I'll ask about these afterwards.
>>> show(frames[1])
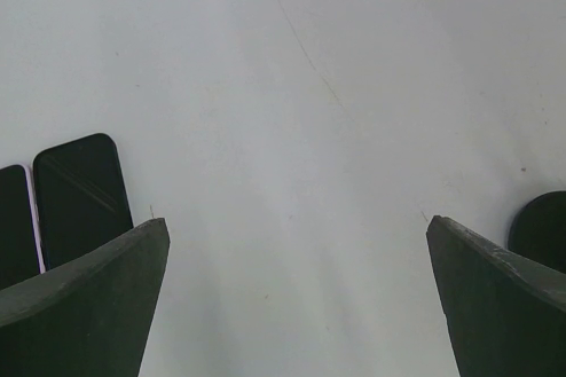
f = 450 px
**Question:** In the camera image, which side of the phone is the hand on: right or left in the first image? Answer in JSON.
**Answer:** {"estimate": "right"}

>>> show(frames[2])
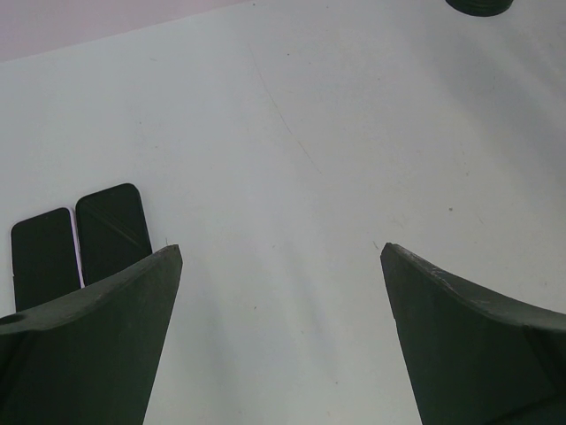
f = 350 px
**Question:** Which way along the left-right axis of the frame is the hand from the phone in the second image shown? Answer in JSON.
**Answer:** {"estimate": "right"}

